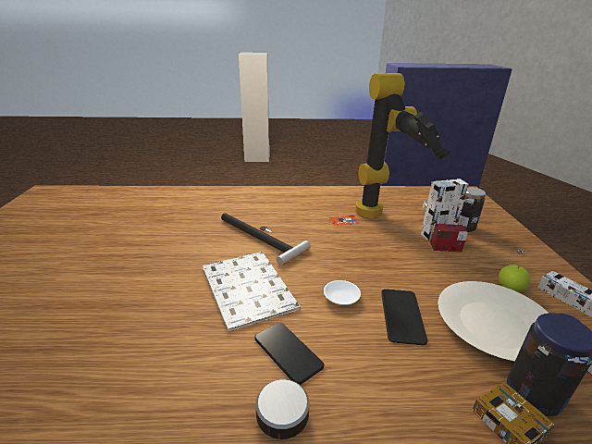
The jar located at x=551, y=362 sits 21 inches from the camera.
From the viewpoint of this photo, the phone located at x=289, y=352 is 27 inches away.
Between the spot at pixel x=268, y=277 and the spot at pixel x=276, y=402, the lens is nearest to the spot at pixel x=276, y=402.
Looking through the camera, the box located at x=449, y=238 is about 39 inches away.
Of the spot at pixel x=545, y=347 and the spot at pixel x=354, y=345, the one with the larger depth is the spot at pixel x=354, y=345.
